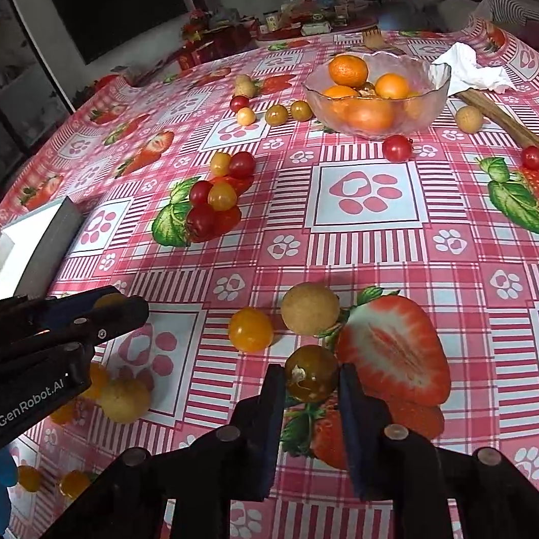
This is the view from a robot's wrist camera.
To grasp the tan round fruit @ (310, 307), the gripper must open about 2.7 cm.
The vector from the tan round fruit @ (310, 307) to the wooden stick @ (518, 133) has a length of 23.7 cm.
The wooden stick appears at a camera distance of 19.5 cm.
